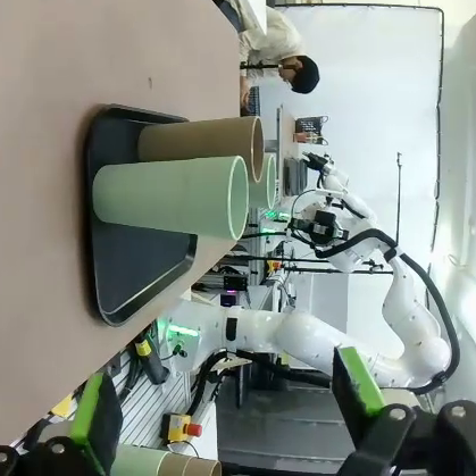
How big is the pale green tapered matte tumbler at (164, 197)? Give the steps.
True size ≈ 16.3 cm
Endpoints: (92, 197), (247, 197)
Apparent size = 247 - 92 = 155 px
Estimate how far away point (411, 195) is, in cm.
327.3
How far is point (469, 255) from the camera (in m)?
3.460
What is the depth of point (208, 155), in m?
0.477
